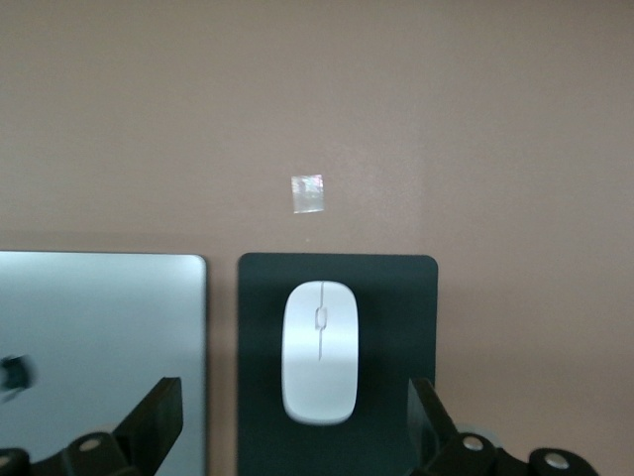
How much distance separates the camera from the spot at pixel (380, 372)? Tell me briefly. 31.3 centimeters.
Based on this photo, what's the distance between the mouse at (321, 353) and the spot at pixel (380, 372)? Tell me briefly. 5.6 centimeters or so.
For this image, is the mouse at (321, 353) less than 41 centimeters away from the camera? (yes/no) yes
